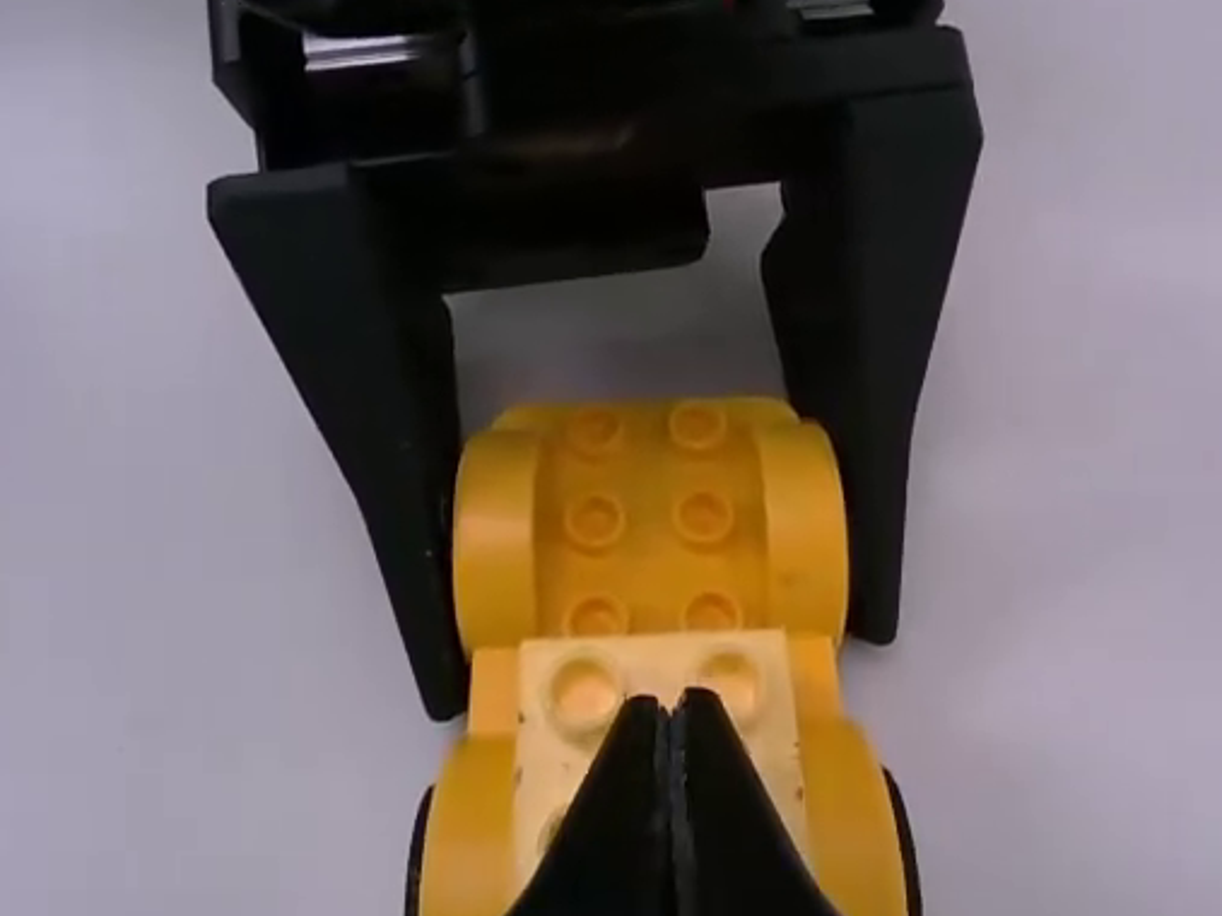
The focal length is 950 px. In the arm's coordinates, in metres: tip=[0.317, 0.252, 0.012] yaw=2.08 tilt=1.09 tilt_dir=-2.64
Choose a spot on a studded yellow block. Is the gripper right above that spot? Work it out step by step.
Studded yellow block: pixel (690, 514)
Where the gripper would land: (672, 852)
Gap right in the image ≈ 0.003 m
Gap up in the image ≈ 0.042 m
Image right, in the arm's axes = (cos(yaw), sin(yaw)) = (cos(2.08), sin(2.08)) = (-0.487, 0.873)
Image up, in the arm's axes = (-sin(yaw), cos(yaw)) = (-0.873, -0.487)
Move = gap right × image right + gap up × image up = 0.003 × (-0.487, 0.873) + 0.042 × (-0.873, -0.487) = (-0.038, -0.018) m
Target = tip + move = (0.317, 0.252) + (-0.038, -0.018) = (0.279, 0.234) m
Distance to move = √((-0.038)² + (-0.018)²) = 0.042 m
Lined up (within 0.02 m)? 0.042 ≥ 0.02, so no
